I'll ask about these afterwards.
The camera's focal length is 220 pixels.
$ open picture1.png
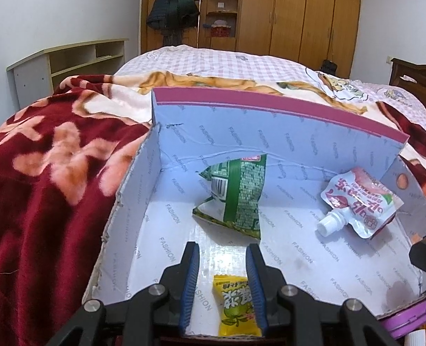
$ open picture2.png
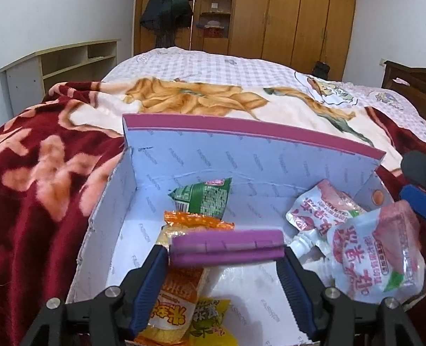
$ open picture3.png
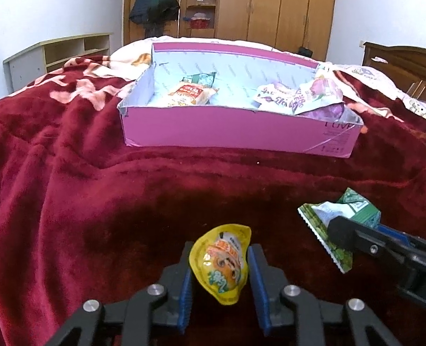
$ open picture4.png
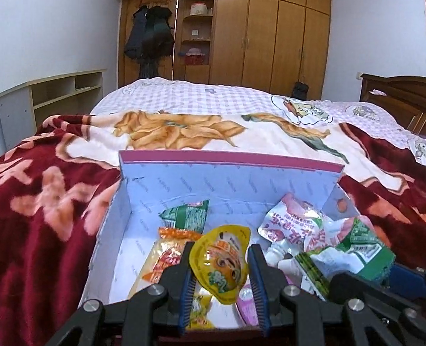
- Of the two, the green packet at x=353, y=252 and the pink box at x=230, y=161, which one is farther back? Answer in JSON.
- {"answer": "pink box"}
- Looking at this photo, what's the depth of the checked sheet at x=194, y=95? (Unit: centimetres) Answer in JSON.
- {"answer_cm": 90.2}
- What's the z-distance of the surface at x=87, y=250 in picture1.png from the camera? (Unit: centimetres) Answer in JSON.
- {"answer_cm": 13.4}
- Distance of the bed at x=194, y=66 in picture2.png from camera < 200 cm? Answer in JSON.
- {"answer": true}
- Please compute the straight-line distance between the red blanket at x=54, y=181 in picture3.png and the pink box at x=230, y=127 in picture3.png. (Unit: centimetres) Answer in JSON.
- {"answer_cm": 17.1}
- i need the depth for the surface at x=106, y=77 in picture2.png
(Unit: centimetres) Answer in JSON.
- {"answer_cm": 77.1}
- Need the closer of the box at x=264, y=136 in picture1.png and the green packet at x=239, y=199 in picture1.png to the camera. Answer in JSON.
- {"answer": "green packet"}
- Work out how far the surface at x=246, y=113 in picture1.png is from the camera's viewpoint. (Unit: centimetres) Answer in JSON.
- {"answer_cm": 18.3}
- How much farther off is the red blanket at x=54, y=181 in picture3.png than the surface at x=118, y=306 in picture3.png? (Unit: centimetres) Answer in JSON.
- {"answer_cm": 8.1}
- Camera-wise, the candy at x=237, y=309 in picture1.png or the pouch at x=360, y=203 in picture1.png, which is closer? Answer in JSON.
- {"answer": "candy"}
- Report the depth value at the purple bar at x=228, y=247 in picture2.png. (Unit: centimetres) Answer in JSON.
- {"answer_cm": 9.2}
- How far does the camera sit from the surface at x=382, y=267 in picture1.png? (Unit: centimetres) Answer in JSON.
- {"answer_cm": 13.7}
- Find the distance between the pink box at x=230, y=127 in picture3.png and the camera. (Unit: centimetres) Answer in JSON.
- {"answer_cm": 20.8}
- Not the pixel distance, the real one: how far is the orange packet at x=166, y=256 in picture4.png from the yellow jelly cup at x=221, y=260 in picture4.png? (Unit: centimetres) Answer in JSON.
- {"answer_cm": 8.3}
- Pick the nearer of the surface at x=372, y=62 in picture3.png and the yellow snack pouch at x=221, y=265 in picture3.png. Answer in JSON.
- {"answer": "yellow snack pouch at x=221, y=265 in picture3.png"}
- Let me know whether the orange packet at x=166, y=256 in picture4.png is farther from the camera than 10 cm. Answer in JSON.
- {"answer": true}
